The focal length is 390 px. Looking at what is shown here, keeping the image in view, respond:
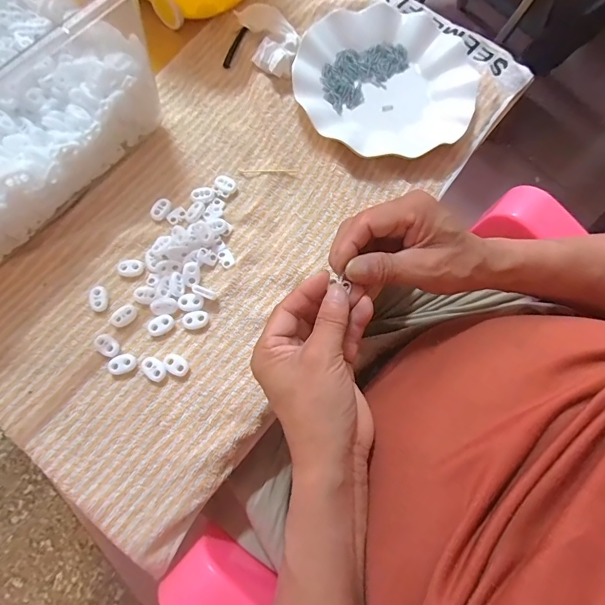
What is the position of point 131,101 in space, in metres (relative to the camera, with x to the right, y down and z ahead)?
(-0.144, -0.169, 0.325)

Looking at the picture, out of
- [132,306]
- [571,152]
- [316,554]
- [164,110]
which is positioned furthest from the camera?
[571,152]

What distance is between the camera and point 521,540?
194mm

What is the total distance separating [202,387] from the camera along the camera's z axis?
32.5cm

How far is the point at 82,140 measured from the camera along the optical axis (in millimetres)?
316

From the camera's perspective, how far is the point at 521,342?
281 mm

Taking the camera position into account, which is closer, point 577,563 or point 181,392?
point 577,563

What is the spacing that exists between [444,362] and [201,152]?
29.9cm

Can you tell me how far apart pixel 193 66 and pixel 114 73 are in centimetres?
13.1

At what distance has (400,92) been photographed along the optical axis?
1.339 ft

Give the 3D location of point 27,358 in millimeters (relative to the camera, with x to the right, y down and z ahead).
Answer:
(-233, 47, 329)

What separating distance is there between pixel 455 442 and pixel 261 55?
39.8 cm

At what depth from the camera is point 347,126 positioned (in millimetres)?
398

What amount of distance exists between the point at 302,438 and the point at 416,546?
0.296 ft

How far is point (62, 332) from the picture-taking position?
13.17 inches

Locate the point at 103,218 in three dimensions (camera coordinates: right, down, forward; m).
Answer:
(-0.186, -0.078, 0.362)

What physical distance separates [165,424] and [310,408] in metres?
0.14

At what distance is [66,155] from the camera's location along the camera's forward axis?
31.1 centimetres

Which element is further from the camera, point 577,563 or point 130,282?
point 130,282

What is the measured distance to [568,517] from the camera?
19.2cm

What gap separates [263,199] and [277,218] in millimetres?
23

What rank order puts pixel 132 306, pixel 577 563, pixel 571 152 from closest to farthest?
pixel 577 563
pixel 132 306
pixel 571 152

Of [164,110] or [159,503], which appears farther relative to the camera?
[164,110]
